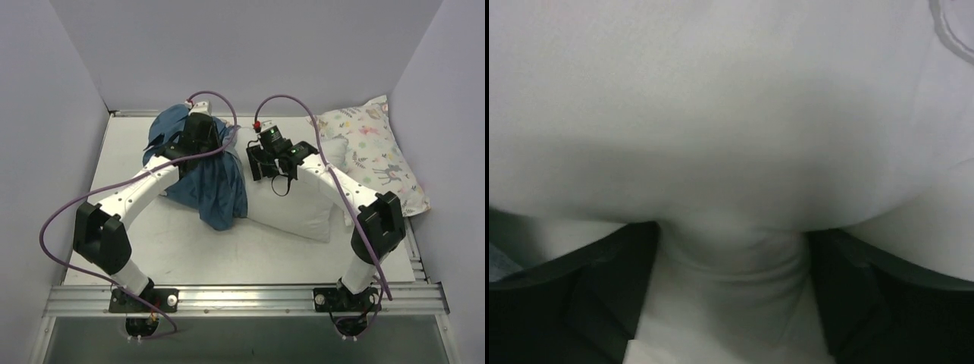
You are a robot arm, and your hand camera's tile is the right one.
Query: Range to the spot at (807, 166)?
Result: 0.106 metres
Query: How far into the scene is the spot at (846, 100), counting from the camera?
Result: 0.100 metres
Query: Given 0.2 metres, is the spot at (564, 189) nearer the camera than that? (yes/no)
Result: yes
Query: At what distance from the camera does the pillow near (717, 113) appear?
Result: 0.100 metres
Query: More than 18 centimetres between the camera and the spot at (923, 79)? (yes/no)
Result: no
